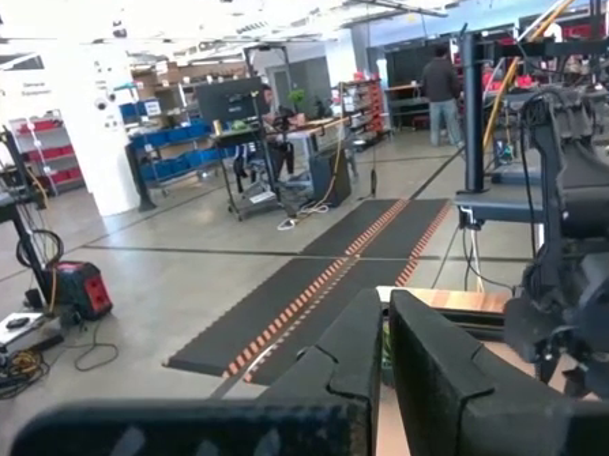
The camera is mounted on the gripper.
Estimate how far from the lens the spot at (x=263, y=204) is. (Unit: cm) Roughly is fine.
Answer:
approx. 540 cm
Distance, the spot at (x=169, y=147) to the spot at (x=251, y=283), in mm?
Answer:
approx. 3438 mm
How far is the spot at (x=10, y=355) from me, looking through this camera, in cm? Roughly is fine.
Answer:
approx. 295 cm
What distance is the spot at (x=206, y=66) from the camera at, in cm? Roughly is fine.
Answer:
approx. 630 cm
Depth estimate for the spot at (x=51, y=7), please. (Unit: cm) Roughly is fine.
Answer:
approx. 540 cm
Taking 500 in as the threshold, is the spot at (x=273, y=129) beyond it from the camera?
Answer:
no
